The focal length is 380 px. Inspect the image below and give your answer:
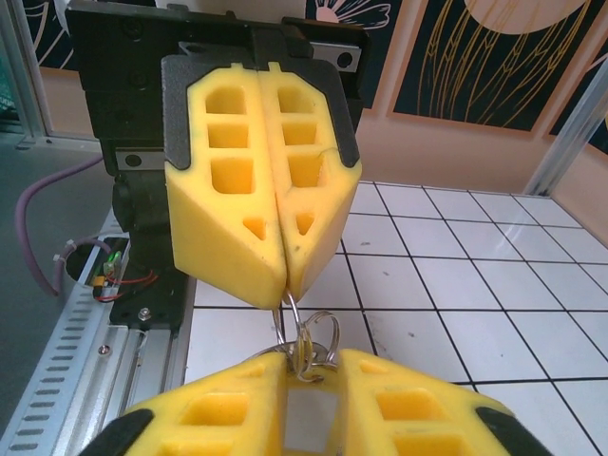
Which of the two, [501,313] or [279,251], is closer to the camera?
[279,251]

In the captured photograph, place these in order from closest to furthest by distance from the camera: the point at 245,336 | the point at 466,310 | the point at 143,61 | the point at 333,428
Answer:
the point at 143,61
the point at 333,428
the point at 245,336
the point at 466,310

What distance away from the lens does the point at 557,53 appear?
2.216ft

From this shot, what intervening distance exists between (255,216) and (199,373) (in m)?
0.316

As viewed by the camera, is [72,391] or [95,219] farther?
[95,219]

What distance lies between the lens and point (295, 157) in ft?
0.320

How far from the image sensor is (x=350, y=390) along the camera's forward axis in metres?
0.070

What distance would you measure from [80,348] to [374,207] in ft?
1.530

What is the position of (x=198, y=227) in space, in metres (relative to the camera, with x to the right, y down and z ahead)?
(-0.025, -0.001, 0.088)

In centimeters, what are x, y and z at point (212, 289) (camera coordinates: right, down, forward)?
(-10.7, 6.7, 43.9)

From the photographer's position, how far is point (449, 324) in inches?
18.13

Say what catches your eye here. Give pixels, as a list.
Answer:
- ring (306, 340)

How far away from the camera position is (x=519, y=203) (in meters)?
0.743

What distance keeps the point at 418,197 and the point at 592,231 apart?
1.186 ft

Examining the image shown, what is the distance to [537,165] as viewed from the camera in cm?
82.7

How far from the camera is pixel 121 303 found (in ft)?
1.290

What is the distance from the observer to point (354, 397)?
0.067 meters

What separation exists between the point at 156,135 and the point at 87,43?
1.47 inches
